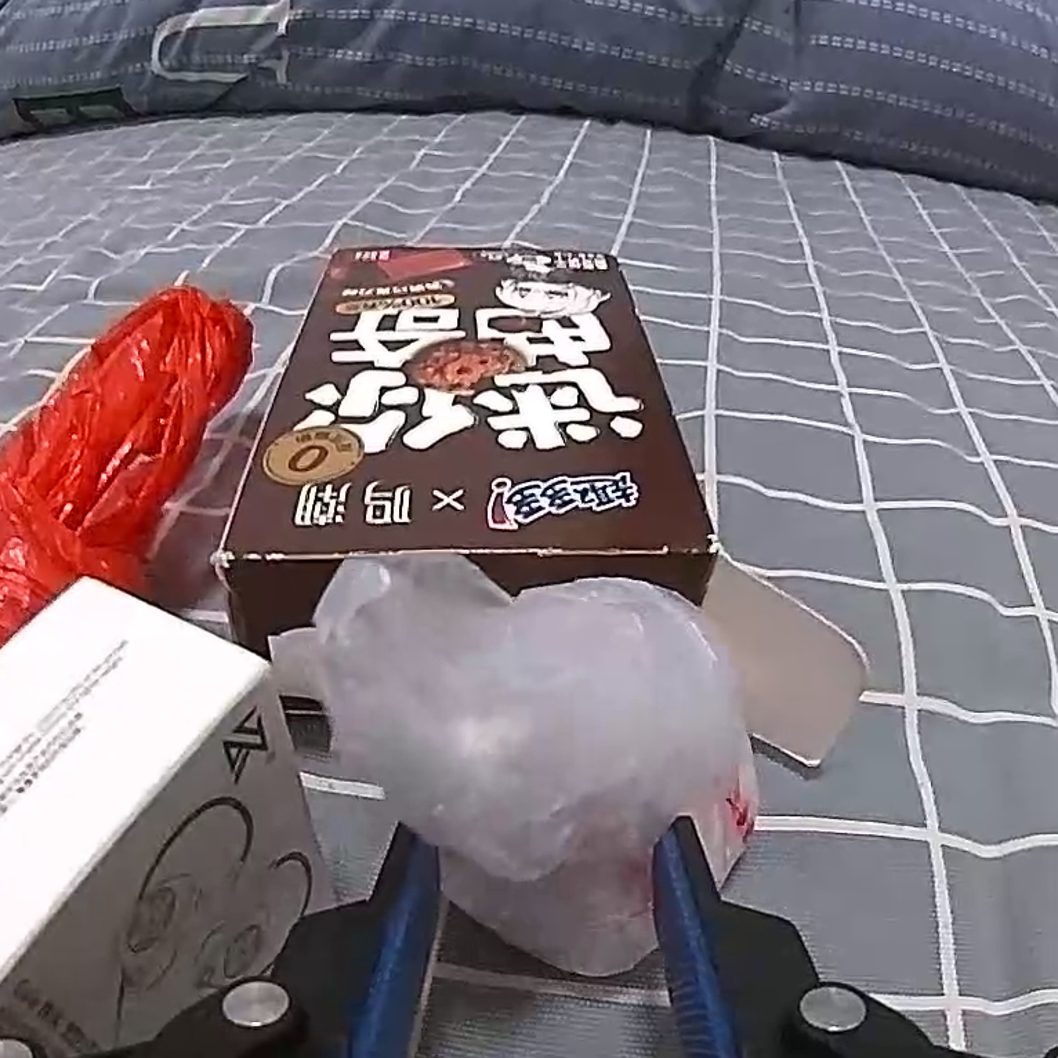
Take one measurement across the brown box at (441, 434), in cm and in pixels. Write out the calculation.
Actual size ≈ 9.0 cm
Edge pixels: (254, 455), (670, 409)
Size in the image = √((670 - 254)² + (455 - 409)²) = 419 px
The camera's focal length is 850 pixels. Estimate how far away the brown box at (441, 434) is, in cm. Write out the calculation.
Distance = focal length × actual size / size in the image = 850 × 9.0 / 419 = 18.3 cm
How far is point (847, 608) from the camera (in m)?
0.208
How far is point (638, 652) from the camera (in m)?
0.113
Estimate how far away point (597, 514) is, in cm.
15.6
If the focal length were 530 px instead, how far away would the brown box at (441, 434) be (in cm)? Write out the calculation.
Distance = focal length × actual size / size in the image = 530 × 9.0 / 419 = 11.4 cm
